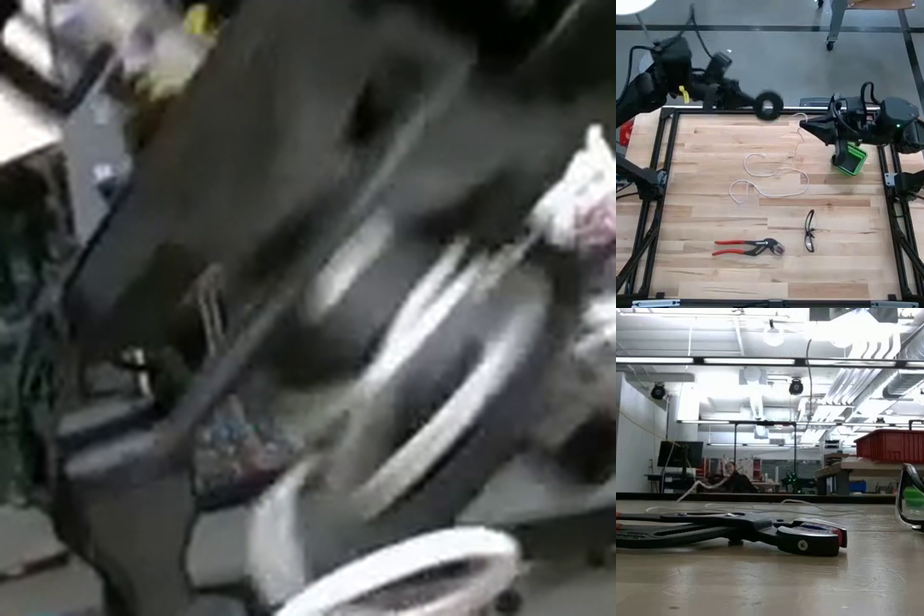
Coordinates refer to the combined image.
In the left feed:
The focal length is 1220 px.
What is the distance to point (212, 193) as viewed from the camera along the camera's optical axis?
25.6 cm

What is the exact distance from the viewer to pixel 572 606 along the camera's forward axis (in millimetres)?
3193

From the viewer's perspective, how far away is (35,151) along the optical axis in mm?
3425

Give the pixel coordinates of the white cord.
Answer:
(321, 610)

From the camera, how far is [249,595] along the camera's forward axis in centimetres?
90.8

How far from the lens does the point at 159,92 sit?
0.891ft

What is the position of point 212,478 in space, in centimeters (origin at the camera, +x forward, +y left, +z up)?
(107.6, 8.7, -15.3)

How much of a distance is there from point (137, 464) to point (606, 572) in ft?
9.84

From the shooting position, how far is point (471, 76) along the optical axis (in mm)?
290

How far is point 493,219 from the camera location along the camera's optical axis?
0.840 ft

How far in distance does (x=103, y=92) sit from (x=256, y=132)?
1.81 inches

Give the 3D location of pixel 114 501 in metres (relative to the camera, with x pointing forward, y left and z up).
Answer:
(0.596, 0.097, -0.097)

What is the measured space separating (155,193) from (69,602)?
3.045 ft

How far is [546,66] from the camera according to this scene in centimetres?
28.9
